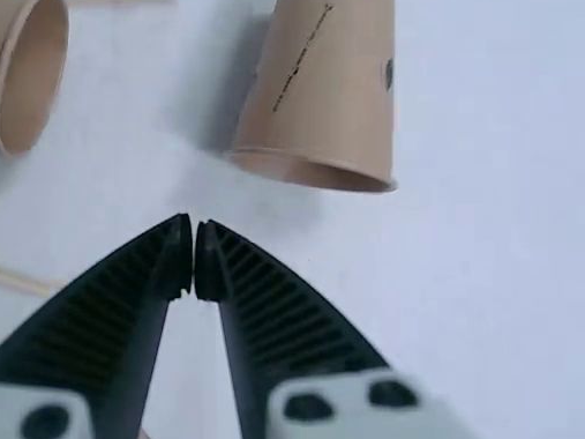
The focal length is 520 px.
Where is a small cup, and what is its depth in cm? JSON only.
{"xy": [320, 82], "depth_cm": 20.1}
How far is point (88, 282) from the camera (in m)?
0.11
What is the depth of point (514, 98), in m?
0.28
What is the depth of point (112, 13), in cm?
25.4
